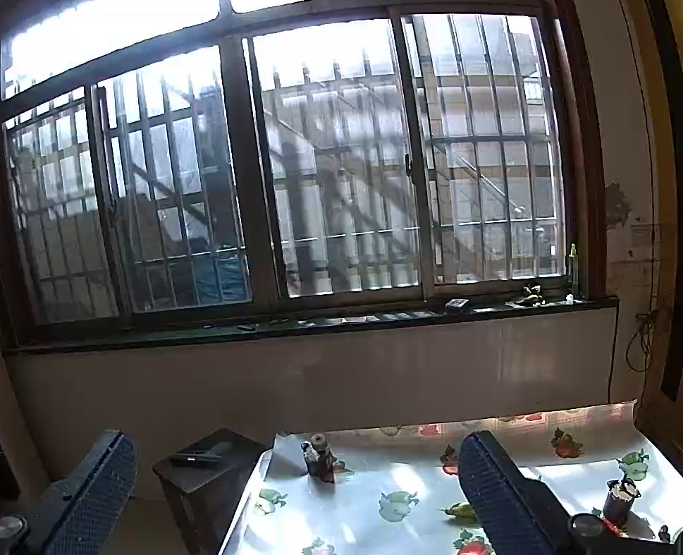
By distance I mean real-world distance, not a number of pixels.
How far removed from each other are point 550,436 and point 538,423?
4.4 cm

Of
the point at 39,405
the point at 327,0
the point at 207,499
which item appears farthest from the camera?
the point at 39,405

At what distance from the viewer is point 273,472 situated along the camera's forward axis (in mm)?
854

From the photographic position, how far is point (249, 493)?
802 millimetres

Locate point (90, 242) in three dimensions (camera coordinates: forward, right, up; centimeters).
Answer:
(165.1, -107.7, 16.8)

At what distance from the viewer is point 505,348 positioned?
149.1 centimetres

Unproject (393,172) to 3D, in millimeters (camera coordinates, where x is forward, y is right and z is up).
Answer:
(1552, 194, 384)

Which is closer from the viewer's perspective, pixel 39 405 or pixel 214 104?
pixel 214 104

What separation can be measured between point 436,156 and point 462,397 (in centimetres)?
88.3

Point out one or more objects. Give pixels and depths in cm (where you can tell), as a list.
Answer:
- counter (370, 550): 63.7 cm
- barred window (286, 154)

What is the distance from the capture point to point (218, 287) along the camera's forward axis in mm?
1687

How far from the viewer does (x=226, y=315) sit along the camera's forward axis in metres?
1.679

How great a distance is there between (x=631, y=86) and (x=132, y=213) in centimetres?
206.4

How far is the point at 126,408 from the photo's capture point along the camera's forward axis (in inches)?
63.88

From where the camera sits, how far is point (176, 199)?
161.0 cm

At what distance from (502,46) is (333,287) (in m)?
1.157

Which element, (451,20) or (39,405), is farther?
(39,405)

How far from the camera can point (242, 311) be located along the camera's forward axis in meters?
1.678
